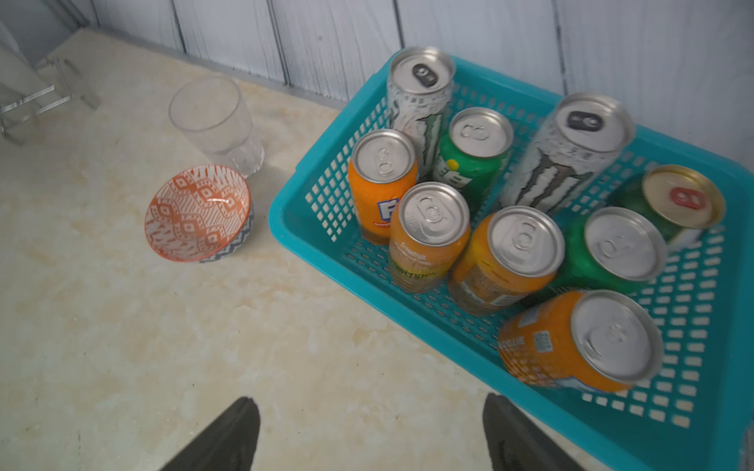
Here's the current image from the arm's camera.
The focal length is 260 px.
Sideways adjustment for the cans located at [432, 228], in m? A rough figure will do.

I'd say 0.05 m to the right.

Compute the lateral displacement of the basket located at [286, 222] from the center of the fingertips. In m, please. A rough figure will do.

About 0.08 m to the left.

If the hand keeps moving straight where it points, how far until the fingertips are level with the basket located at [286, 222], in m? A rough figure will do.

Estimated 0.16 m.

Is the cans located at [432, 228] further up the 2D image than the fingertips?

Yes.

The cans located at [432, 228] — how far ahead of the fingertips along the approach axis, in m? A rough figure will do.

0.13 m along the approach axis.

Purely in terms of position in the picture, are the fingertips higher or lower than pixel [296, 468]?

The fingertips are higher in the picture.

